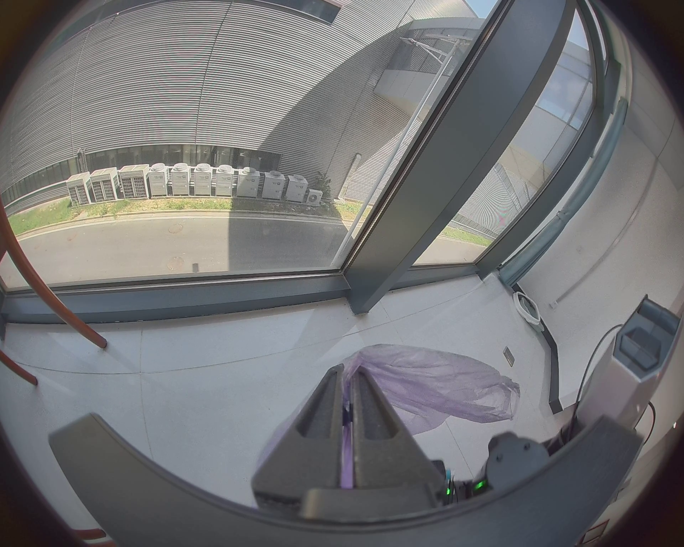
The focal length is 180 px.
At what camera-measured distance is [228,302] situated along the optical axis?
424 mm

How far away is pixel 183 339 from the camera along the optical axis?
0.352m

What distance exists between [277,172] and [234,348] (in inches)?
16.53

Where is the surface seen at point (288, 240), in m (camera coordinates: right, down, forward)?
(-0.143, -0.086, 0.481)

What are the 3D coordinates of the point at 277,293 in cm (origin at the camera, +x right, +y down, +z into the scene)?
(-18.3, 5.8, 50.4)

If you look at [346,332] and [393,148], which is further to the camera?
[346,332]

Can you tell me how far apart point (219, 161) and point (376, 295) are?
51.3 centimetres

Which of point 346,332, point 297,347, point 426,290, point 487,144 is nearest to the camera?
point 487,144

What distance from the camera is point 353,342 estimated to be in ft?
1.817

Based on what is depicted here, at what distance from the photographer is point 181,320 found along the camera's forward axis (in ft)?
1.236

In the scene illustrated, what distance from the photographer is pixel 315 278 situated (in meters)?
0.597

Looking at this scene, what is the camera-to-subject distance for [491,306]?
117.2cm

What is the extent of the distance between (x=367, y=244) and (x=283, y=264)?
0.255 metres

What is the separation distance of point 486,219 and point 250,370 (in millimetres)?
1288

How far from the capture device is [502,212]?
903 millimetres

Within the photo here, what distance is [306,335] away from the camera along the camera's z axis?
1.664ft

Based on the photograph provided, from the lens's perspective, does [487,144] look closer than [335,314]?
Yes

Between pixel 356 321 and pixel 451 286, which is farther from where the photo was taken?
pixel 451 286

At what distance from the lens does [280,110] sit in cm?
25.1

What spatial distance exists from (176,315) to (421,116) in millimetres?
764

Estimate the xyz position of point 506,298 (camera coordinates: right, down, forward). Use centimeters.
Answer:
(163.9, 25.1, 146.7)

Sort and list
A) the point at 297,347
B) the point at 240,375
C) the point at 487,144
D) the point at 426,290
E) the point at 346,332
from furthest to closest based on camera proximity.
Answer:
the point at 426,290, the point at 346,332, the point at 297,347, the point at 240,375, the point at 487,144

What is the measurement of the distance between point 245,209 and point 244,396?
1.380ft
